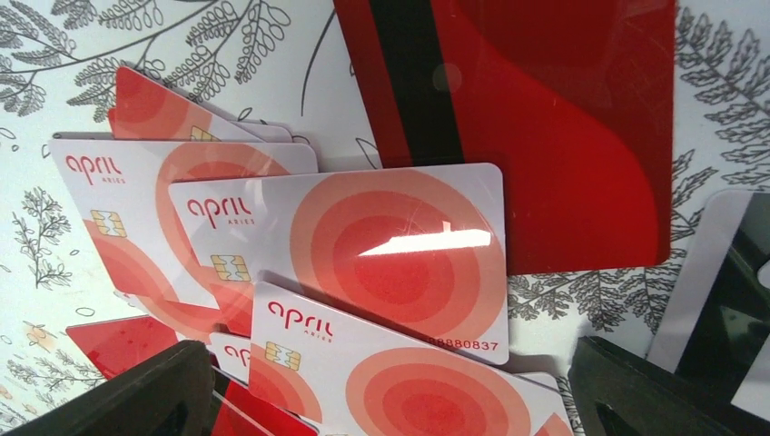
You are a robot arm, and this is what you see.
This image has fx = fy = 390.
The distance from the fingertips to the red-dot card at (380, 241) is three centimetres.
